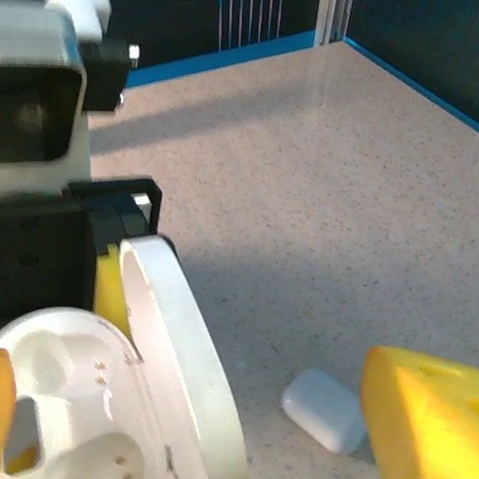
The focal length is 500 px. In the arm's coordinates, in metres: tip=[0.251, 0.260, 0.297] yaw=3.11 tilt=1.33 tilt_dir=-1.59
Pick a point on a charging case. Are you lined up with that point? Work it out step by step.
Charging case: pixel (117, 412)
Where the gripper would land if it went straight down: (186, 373)
Offset right in the image ≈ -0.016 m
Offset up in the image ≈ 0.003 m
Image right, in the arm's axes = (cos(yaw), sin(yaw)) = (cos(3.11), sin(3.11)) = (-1.000, 0.032)
Image up, in the arm's axes = (-sin(yaw), cos(yaw)) = (-0.032, -1.000)
Move = offset right * image right + offset up * image up = -0.016 * (-1.000, 0.032) + 0.003 * (-0.032, -1.000) = (0.016, -0.004) m
New position = tip + move = (0.251, 0.260) + (0.016, -0.004) = (0.267, 0.256) m
Length of the move = sqrt(0.016^2 + (-0.004)^2) = 0.016 m
Lined up (within 0.02 m)? 0.016 < 0.02, so yes
